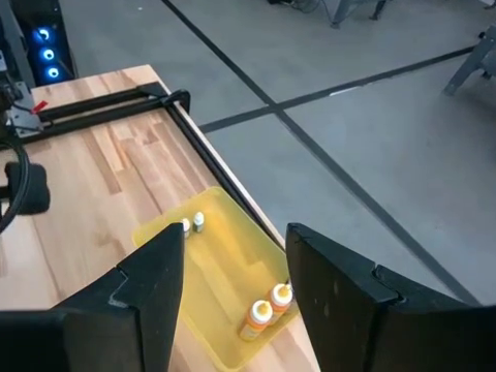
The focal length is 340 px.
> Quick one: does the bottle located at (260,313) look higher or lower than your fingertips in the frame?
The bottle located at (260,313) is lower in the frame.
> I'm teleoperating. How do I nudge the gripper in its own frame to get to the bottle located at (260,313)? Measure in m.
It's 0.057 m to the right, 0.260 m down and 0.257 m forward in the gripper's frame.
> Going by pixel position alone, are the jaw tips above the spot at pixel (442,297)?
Yes.
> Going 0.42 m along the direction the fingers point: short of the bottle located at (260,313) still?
No
